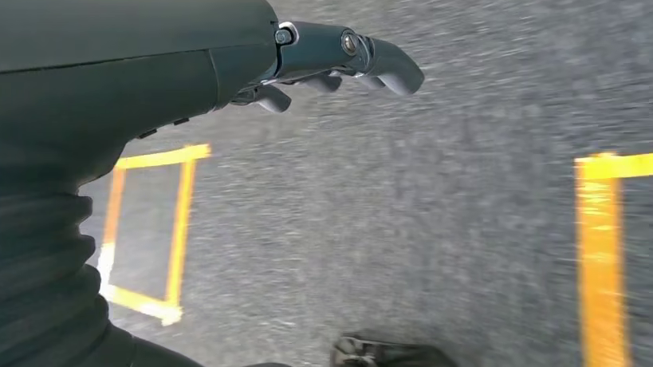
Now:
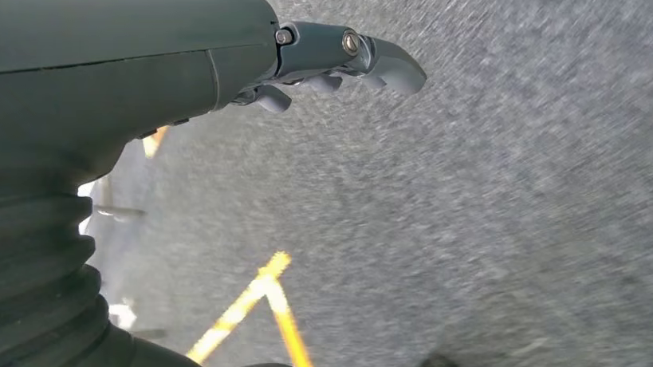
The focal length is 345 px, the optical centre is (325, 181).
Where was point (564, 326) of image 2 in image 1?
[460, 263]
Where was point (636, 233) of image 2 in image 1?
[487, 176]
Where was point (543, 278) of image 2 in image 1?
[437, 229]
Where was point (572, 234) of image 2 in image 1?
[448, 189]
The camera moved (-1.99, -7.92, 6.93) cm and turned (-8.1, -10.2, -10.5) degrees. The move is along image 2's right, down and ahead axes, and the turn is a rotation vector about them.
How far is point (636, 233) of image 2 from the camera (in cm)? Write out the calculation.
Match in image 1: (487, 176)
Lens distortion: small
With the camera's turn undone = (487, 176) rotated by (8.1, 10.2, 10.5) degrees = (573, 163)
Disparity in y = 163 - 233 = -70 px
Pixels from centre = 163 - 181 = -18 px
Depth = (focal length · move down - pixels from centre · move ahead) / disparity = (345 · (-7.92) - (-18) · 6.93) / (-70) = (-2732.4 - (-124.74)) / (-70) = -2607.66 / (-70) = 37.3 cm
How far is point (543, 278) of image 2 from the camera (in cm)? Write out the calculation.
Match in image 1: (437, 229)
Lens distortion: small
With the camera's turn undone = (437, 229) rotated by (8.1, 10.2, 10.5) degrees = (500, 208)
Disparity in y = 208 - 278 = -70 px
Pixels from centre = 208 - 181 = 27 px
Depth = (focal length · move down - pixels from centre · move ahead) / disparity = (345 · (-7.92) - 27 · 6.93) / (-70) = (-2732.4 - 187.11) / (-70) = -2919.51 / (-70) = 41.7 cm
